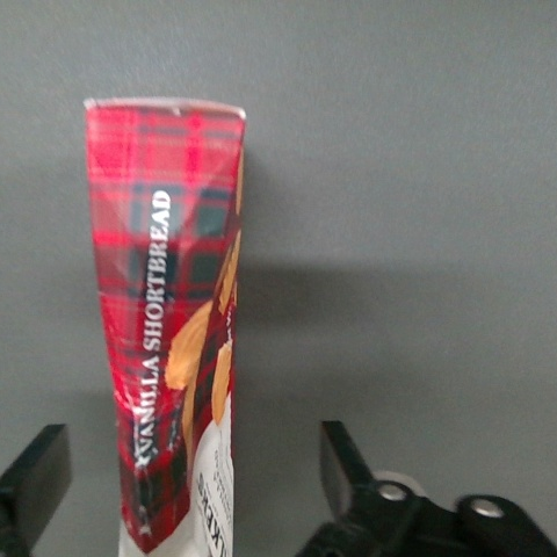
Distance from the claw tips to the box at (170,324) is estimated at 0.061 metres.
